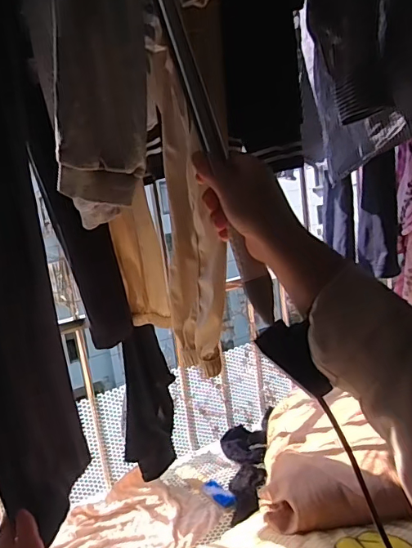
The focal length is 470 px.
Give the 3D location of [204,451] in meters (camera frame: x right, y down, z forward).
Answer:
(-0.003, 0.477, 1.244)

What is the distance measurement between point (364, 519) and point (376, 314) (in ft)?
1.539

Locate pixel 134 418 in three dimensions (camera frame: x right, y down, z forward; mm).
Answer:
(-155, 313, 1004)

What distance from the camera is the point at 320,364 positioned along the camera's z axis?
355 mm

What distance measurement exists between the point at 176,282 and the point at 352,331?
353 millimetres

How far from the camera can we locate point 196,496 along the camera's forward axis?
104.1 centimetres

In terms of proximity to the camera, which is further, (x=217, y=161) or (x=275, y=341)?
(x=217, y=161)

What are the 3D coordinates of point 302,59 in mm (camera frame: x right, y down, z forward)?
(202, -448, 999)

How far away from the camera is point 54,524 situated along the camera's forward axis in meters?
0.332

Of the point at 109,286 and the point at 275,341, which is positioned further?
the point at 109,286

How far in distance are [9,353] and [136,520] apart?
813mm

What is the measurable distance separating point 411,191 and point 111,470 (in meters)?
0.959

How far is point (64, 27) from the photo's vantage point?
0.469 metres

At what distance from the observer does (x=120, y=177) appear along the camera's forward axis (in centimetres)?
53.3

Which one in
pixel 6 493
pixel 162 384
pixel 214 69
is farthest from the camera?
pixel 162 384

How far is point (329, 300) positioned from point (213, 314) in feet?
0.828

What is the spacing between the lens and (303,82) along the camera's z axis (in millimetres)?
1009

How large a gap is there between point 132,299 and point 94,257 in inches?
5.87

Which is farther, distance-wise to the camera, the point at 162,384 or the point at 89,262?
the point at 162,384

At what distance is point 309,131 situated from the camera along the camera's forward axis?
3.403 ft

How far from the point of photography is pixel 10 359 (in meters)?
0.354

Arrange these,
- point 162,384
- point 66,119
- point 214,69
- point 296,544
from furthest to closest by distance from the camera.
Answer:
point 162,384, point 296,544, point 214,69, point 66,119

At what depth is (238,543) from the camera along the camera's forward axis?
2.311 ft
